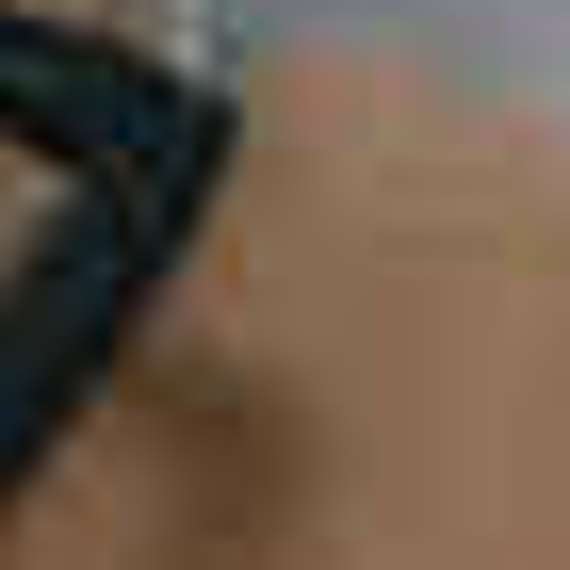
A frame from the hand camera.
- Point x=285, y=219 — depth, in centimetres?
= 56.8
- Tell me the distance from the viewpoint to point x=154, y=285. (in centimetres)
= 37.8
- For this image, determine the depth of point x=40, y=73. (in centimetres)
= 39.2
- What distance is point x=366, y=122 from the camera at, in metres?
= 0.591
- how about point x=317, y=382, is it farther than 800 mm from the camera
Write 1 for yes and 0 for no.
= 0
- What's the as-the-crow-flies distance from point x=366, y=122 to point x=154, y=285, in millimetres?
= 227
